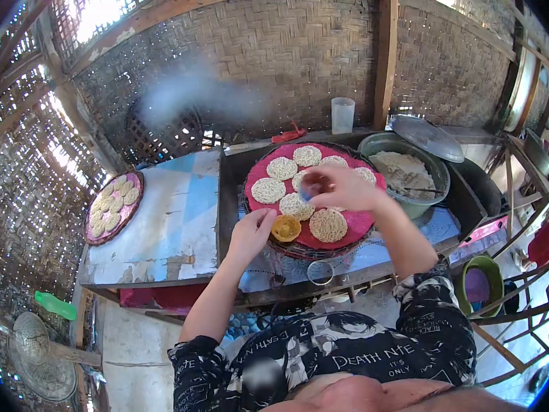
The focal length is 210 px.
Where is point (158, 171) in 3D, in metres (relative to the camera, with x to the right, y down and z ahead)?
(-0.469, -0.141, 0.750)

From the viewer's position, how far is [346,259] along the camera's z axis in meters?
0.69

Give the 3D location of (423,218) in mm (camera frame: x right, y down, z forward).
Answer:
(627, 53, 724)

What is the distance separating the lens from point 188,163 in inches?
29.57

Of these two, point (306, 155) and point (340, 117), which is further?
point (340, 117)

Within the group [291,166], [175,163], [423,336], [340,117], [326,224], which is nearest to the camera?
[423,336]

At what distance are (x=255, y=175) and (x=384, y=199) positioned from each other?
1.145ft

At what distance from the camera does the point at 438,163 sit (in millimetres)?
681

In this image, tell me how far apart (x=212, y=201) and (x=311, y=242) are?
0.33m

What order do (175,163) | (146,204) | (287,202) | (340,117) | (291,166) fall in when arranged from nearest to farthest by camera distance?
(287,202)
(291,166)
(146,204)
(175,163)
(340,117)

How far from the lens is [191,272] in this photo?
18.91 inches

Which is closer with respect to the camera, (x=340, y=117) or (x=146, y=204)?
(x=146, y=204)

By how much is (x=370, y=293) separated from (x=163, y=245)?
49.63 inches

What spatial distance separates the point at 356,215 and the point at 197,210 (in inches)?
17.42

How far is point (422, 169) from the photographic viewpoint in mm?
749

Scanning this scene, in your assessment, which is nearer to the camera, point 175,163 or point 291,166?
point 291,166

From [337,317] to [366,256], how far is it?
41.7 cm

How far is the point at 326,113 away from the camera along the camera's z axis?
37.17 inches

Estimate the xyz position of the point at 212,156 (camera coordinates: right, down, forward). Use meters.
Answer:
(-0.232, -0.186, 0.749)

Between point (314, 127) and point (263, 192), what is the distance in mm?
634

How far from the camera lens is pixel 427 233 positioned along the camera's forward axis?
2.226ft

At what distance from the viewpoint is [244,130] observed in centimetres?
95.7

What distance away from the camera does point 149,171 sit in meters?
0.76
